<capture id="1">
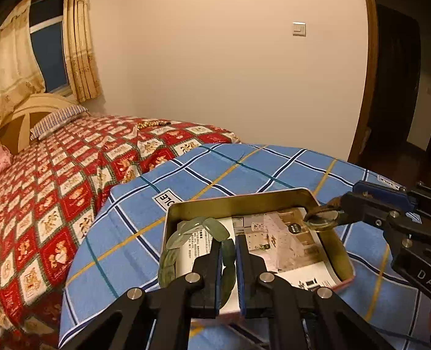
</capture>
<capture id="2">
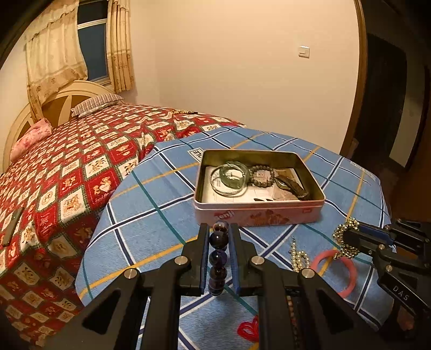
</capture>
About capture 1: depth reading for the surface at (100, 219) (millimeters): 279
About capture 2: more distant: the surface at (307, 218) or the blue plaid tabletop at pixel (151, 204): blue plaid tabletop at pixel (151, 204)
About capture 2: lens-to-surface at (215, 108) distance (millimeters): 1675
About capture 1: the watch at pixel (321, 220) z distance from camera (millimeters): 156
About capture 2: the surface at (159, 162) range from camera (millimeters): 355
